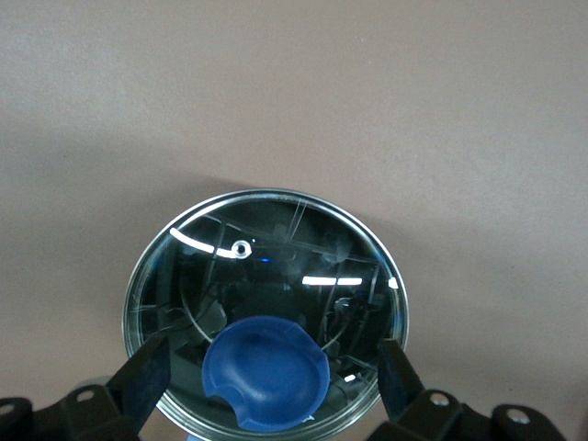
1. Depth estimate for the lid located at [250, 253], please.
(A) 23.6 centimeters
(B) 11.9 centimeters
A
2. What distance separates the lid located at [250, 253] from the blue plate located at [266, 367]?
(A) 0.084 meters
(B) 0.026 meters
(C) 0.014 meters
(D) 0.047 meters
A
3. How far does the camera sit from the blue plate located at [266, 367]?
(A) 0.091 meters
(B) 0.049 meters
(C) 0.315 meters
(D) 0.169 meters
D
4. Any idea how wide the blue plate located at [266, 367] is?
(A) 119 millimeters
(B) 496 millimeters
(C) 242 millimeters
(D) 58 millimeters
D
